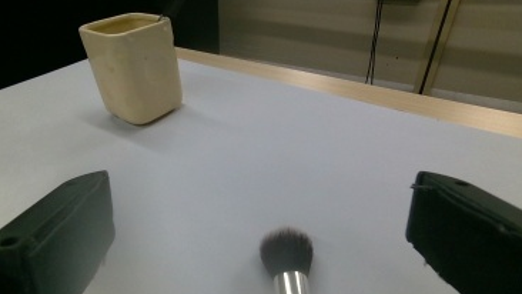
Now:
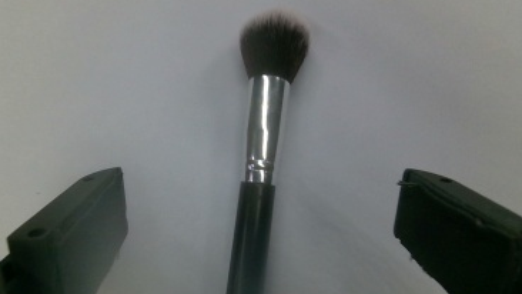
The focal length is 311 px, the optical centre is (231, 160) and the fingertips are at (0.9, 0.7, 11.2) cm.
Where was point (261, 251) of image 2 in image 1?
out of view
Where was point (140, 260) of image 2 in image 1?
out of view
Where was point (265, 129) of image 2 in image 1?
out of view
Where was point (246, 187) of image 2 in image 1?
out of view
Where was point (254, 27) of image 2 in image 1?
[271, 238]
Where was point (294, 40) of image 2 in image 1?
[302, 244]
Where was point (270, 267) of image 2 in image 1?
out of view
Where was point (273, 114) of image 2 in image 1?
out of view
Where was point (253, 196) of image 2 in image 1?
out of view
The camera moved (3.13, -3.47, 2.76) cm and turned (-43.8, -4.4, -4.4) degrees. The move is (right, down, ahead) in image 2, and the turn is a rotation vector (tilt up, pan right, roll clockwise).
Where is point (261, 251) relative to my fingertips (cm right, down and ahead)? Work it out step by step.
In image 1: out of view, so can't triangulate
Depth ≈ 13.8 cm
Right of the camera = (x - centre x) × depth / focal length = (261 - 231) × 13.8 / 311 = 1.3 cm
Down from the camera = (y - centre y) × depth / focal length = (251 - 160) × 13.8 / 311 = 4.0 cm
From the fingertips = (right, down, depth) - fingertips = (1.3, 4.0, 13.8) - (0.9, 0.7, 11.2) = (0.4, 3.3, 2.6) cm
Between the fingers? no
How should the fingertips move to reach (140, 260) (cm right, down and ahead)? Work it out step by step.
In image 1: out of view, so can't triangulate
Depth ≈ 15.7 cm
Right of the camera = (x - centre x) × depth / focal length = (140 - 231) × 15.7 / 311 = -4.6 cm
Down from the camera = (y - centre y) × depth / focal length = (260 - 160) × 15.7 / 311 = 5.0 cm
From the fingertips = (right, down, depth) - fingertips = (-4.6, 5.0, 15.7) - (0.9, 0.7, 11.2) = (-5.5, 4.3, 4.5) cm
Between the fingers? no
